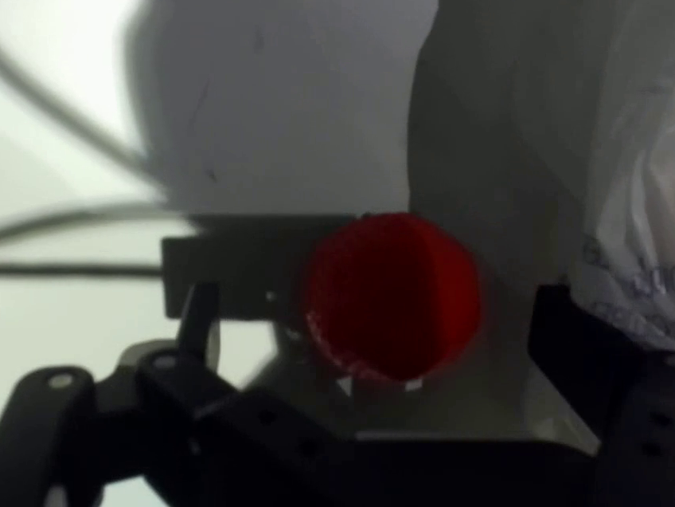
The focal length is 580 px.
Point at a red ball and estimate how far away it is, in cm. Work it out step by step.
Location: (390, 282)
Edge pixels: (385, 215), (396, 381)
Apparent size = √((396 - 385)² + (381 - 215)²) = 166 px
Actual size ≈ 4.4 cm
Distance from the camera = focal length × actual size / apparent size = 580 × 4.4 / 166 = 15.4 cm
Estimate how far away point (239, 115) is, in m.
0.165
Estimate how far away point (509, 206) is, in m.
0.173
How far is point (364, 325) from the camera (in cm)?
15.6
